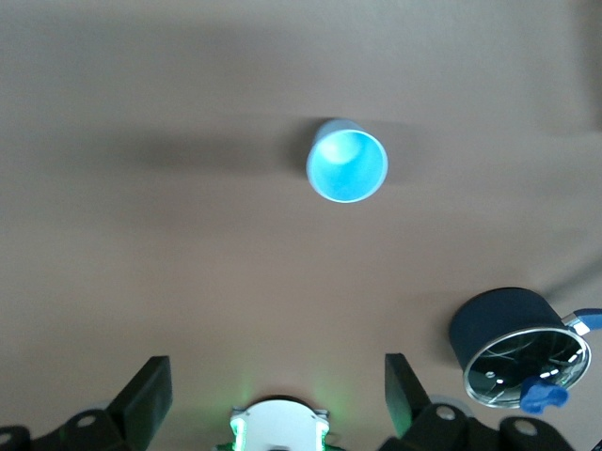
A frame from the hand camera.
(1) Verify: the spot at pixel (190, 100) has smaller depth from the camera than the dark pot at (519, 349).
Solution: yep
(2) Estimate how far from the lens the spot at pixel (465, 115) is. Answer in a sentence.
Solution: The spot at pixel (465, 115) has a depth from the camera of 411 millimetres.
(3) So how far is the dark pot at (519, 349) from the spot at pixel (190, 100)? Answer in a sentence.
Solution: A string stretched from the dark pot at (519, 349) to the spot at pixel (190, 100) would measure 534 millimetres.
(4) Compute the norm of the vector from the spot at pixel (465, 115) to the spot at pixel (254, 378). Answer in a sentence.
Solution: Measured in 3D, the distance from the spot at pixel (465, 115) to the spot at pixel (254, 378) is 539 millimetres.
